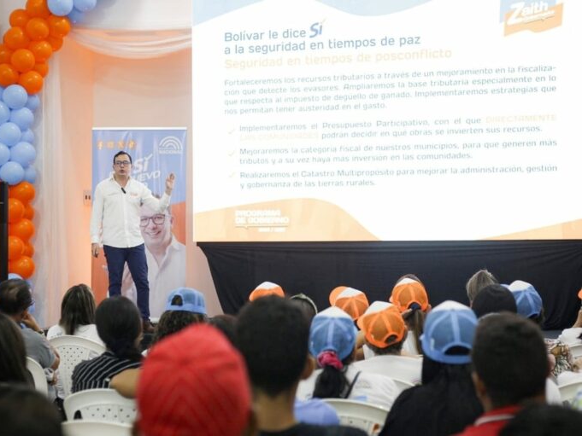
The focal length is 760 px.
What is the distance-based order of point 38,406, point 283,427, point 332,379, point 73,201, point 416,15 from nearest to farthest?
1. point 38,406
2. point 283,427
3. point 332,379
4. point 416,15
5. point 73,201

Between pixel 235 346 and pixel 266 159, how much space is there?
5.11 metres

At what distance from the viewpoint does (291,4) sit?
21.9ft

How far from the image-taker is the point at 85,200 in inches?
311

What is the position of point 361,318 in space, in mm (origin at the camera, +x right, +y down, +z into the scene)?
(286, 412, 3109)

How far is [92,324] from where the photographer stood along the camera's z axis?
4.02 m

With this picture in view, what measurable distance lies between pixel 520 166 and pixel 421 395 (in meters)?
4.55

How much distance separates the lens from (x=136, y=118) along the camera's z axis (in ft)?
26.1

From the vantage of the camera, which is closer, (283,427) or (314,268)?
(283,427)

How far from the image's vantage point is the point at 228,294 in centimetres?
701

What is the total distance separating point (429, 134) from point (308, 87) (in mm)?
1126

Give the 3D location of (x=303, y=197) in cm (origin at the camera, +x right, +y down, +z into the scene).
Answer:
(11, -18, 659)

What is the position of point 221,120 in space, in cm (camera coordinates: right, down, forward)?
(-61, -86, 677)

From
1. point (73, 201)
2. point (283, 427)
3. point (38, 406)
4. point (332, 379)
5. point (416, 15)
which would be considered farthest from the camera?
point (73, 201)

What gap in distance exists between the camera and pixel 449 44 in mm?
6388

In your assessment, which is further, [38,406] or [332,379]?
[332,379]

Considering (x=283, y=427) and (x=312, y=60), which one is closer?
(x=283, y=427)

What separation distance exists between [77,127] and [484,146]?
4070 mm

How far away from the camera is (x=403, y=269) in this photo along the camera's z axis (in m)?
6.58

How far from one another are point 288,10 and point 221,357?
6009mm

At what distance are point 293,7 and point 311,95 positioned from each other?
80cm

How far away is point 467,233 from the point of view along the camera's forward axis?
6374 millimetres

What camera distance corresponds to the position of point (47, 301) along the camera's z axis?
7103 millimetres
